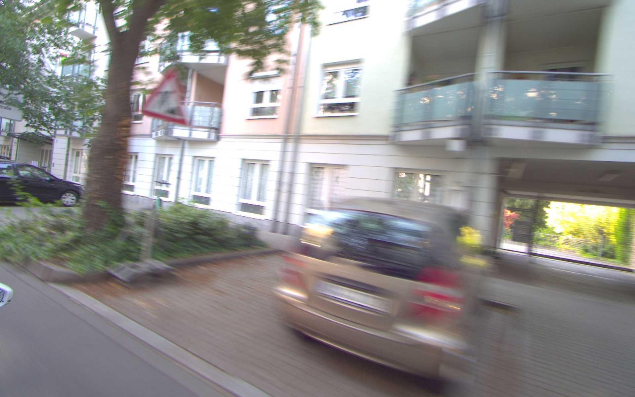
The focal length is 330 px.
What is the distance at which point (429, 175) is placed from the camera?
338 inches

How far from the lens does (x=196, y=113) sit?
12.7m

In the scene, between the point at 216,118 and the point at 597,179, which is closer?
the point at 597,179

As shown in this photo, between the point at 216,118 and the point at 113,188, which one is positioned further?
the point at 216,118

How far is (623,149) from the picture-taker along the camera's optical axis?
640 centimetres

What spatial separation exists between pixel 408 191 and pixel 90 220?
711 centimetres

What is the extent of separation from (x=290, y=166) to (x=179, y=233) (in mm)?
5248

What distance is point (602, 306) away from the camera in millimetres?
5984

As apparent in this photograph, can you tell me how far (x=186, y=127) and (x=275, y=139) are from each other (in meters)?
6.38

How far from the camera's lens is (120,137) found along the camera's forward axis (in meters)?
5.03

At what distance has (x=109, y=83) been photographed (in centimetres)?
488

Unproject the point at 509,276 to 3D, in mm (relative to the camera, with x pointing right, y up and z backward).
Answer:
(4735, -1642, -8120)

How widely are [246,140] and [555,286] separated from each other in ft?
33.0

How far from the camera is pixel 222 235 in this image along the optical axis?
23.1ft

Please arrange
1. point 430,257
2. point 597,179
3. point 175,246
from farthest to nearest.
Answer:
point 597,179 → point 175,246 → point 430,257

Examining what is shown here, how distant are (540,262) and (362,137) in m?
10.3

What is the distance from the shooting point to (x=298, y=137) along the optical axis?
1062cm

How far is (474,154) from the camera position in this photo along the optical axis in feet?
25.8

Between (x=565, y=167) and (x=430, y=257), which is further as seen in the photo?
(x=565, y=167)

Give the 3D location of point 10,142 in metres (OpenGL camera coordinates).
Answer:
(-24.34, 4.96, -25.77)

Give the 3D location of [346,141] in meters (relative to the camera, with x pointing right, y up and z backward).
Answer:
(0.80, 1.89, -9.69)

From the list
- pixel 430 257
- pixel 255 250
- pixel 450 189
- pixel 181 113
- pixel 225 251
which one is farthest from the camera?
pixel 450 189

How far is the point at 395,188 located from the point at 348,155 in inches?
66.8
